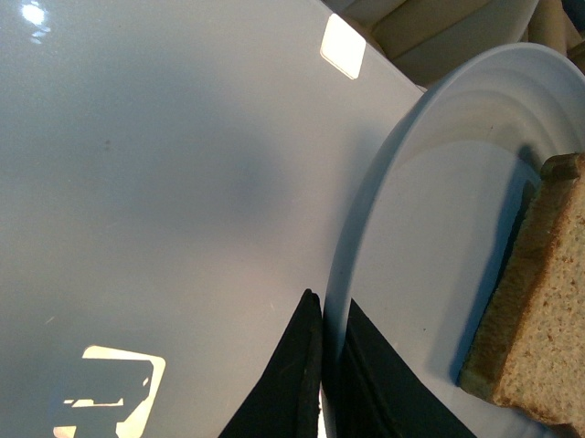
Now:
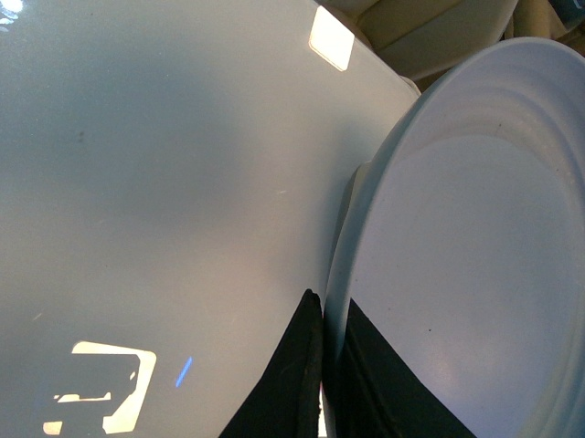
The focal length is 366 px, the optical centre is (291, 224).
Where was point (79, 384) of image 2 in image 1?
[93, 389]
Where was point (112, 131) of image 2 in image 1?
[130, 137]
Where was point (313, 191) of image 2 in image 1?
[328, 198]
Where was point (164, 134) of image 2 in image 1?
[181, 140]
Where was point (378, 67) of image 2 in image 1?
[393, 75]
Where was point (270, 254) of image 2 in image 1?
[283, 260]
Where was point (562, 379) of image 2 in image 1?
out of view
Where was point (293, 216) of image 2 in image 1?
[307, 223]
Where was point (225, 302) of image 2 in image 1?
[238, 309]
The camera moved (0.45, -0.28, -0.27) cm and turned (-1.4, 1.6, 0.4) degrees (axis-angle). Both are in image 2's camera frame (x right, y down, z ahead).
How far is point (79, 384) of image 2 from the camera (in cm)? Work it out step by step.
Same point in image 1: (93, 389)
Lens distortion: small
With the camera's turn undone = (93, 389) rotated by (1.4, -1.6, -0.4) degrees = (83, 382)
Parallax in x = 83 − 79 = 4 px, too small to triangulate
Estimated depth ≈ 32.2 cm
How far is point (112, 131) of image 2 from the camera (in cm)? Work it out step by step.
Same point in image 1: (130, 137)
Lens distortion: small
With the camera's turn undone = (130, 137) rotated by (1.4, -1.6, -0.4) degrees = (116, 127)
Parallax in x = 116 − 112 = 4 px, too small to triangulate
Estimated depth ≈ 36.5 cm
